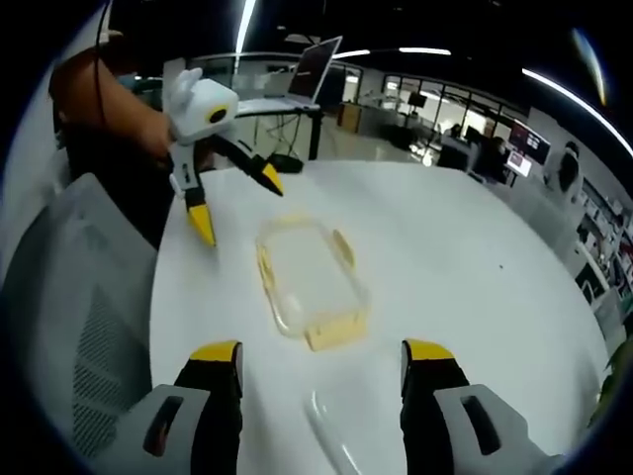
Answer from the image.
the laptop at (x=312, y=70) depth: 50.0 centimeters
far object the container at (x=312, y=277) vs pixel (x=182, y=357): the container at (x=312, y=277)
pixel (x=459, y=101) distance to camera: 329.5 centimeters
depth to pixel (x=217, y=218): 31.8 centimeters
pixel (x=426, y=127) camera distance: 378.4 centimeters
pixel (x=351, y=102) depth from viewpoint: 462.0 centimeters
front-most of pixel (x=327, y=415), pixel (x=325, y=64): pixel (x=327, y=415)
